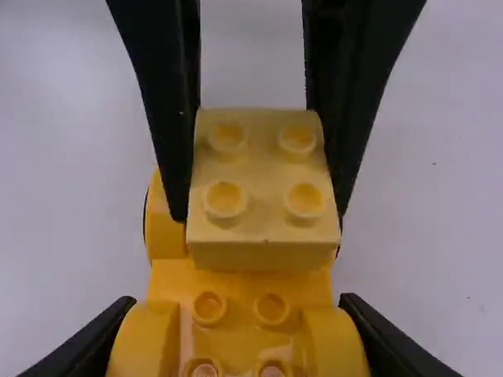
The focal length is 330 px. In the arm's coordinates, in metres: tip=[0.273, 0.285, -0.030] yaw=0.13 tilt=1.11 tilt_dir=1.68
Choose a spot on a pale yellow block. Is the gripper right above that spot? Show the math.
Pale yellow block: pixel (263, 183)
Where the gripper would land: (241, 313)
Offset right in the picture ≈ 0.004 m
Offset up in the picture ≈ 0.017 m
Picture right, in the arm's axes = (cos(yaw), sin(yaw)) = (cos(0.13), sin(0.13)) = (0.992, 0.130)
Picture up, in the arm's axes = (-sin(yaw), cos(yaw)) = (-0.130, 0.992)
Move = offset right × picture right + offset up × picture up = 0.004 × (0.992, 0.130) + 0.017 × (-0.130, 0.992) = (0.002, 0.017) m
New position = tip + move = (0.273, 0.285) + (0.002, 0.017) = (0.275, 0.302) m
Length of the move = √(0.002² + 0.017²) = 0.017 m
Lined up (within 0.02 m)? 0.017 < 0.02, so yes
